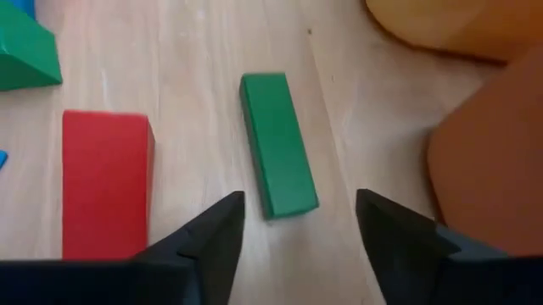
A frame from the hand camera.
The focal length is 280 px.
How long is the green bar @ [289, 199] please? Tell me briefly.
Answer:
Looks like 73 millimeters.
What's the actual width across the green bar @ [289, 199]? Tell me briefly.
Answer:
The green bar @ [289, 199]: about 25 millimeters.
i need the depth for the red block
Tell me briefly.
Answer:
Estimated at 104 millimeters.
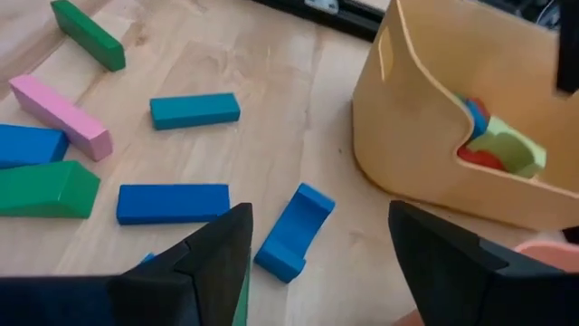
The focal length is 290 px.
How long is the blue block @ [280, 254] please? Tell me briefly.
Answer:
Looks like 63 millimeters.
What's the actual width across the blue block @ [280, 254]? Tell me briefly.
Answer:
The blue block @ [280, 254]: about 29 millimeters.
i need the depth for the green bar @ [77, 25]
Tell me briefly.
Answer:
Estimated at 250 millimeters.
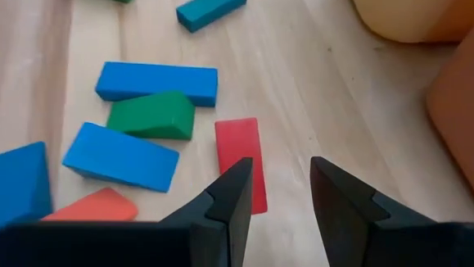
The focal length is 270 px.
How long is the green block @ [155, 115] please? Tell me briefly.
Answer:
Looks like 62 millimeters.
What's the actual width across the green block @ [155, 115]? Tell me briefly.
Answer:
The green block @ [155, 115]: about 31 millimeters.
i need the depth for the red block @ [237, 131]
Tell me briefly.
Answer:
Estimated at 181 millimeters.
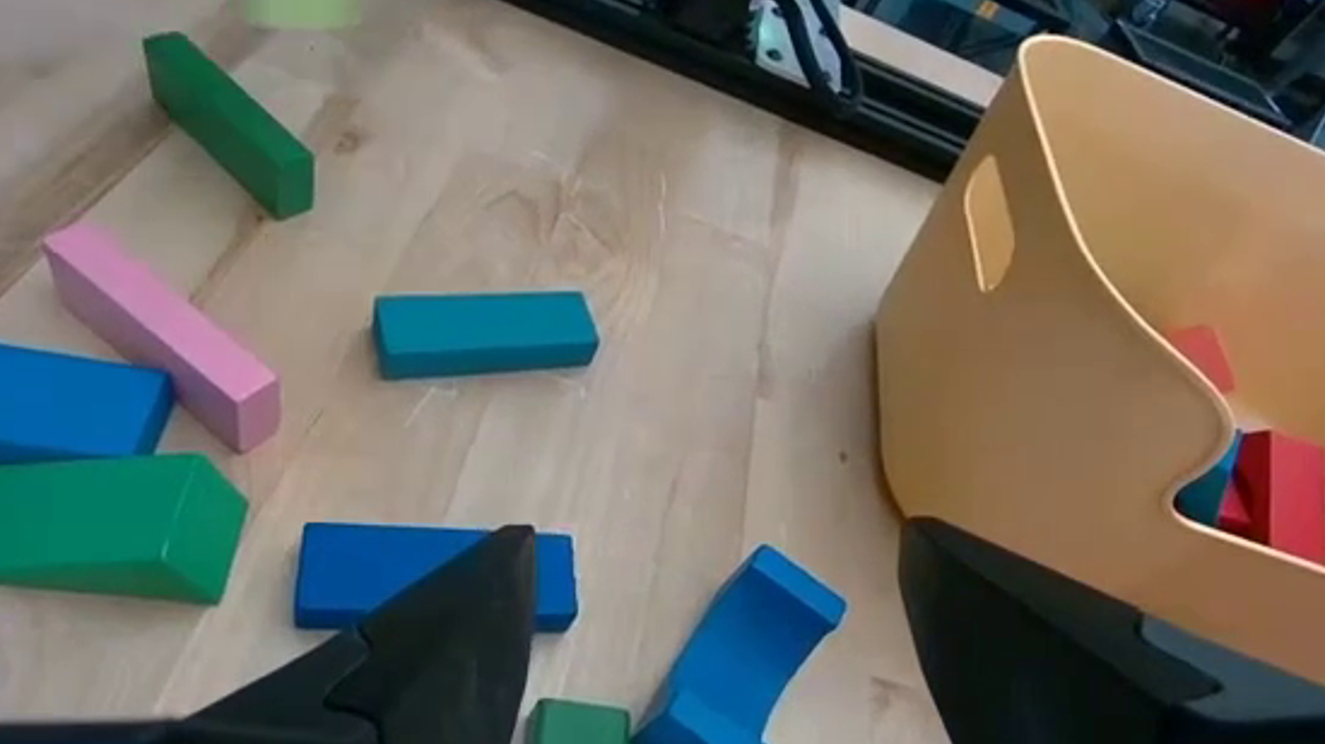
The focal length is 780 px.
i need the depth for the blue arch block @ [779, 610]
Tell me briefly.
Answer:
Estimated at 217 millimeters.
